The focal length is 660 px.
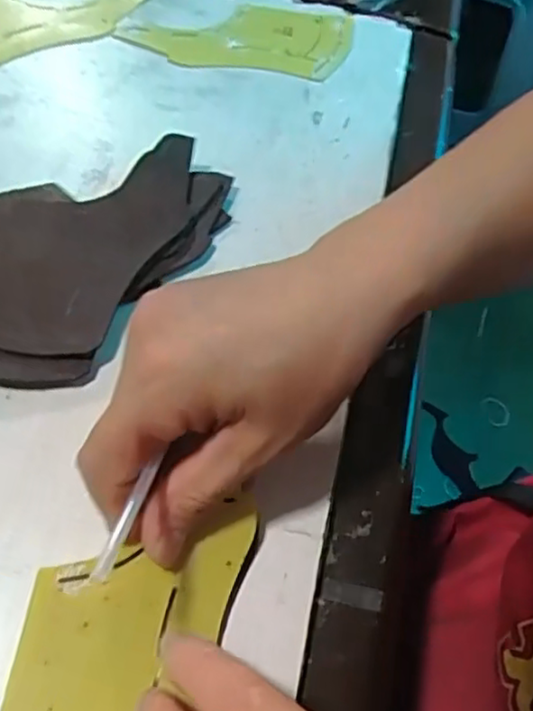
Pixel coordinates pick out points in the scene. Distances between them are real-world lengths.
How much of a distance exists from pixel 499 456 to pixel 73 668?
109.3 cm

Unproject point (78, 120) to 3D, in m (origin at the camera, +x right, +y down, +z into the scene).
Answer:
(-0.107, -0.133, 0.373)

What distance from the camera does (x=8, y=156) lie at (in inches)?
13.59

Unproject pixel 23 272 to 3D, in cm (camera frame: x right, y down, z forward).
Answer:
(-11.2, -3.8, 29.8)

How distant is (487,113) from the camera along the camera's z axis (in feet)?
4.932

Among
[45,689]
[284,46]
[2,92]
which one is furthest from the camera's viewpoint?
[284,46]

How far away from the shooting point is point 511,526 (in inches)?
14.78

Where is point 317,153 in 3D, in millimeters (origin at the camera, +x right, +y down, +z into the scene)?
(28, -114, 384)

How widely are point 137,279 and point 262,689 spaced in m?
0.191

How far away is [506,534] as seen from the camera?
375 mm

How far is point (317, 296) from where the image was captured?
0.736 ft

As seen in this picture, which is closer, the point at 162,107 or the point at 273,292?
the point at 273,292

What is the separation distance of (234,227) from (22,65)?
0.578 feet

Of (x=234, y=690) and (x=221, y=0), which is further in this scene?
(x=221, y=0)

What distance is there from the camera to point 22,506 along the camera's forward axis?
255mm

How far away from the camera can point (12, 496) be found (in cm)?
25.7

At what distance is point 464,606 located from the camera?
1.095 feet

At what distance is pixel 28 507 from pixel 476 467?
3.415 feet

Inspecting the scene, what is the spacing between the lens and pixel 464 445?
120.0 centimetres

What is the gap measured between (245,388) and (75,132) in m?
0.232

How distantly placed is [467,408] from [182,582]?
1.044 meters

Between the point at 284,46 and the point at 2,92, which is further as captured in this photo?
the point at 284,46

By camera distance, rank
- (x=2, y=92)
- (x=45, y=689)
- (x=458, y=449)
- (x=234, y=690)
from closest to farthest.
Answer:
(x=234, y=690) < (x=45, y=689) < (x=2, y=92) < (x=458, y=449)
